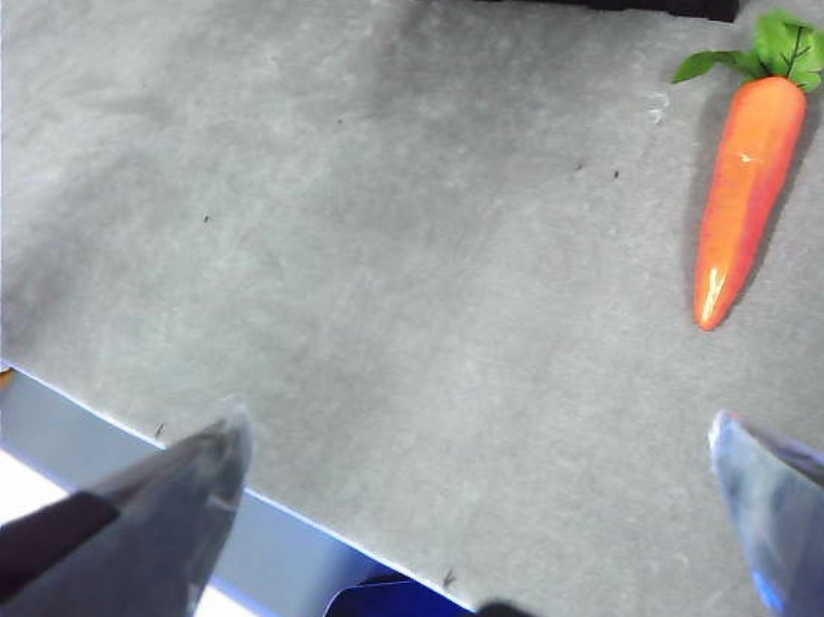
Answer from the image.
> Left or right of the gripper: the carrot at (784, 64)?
right
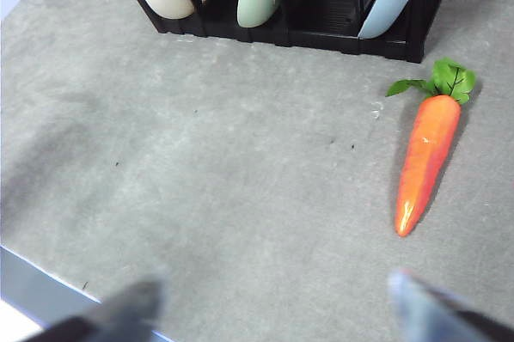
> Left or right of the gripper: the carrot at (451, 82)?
right
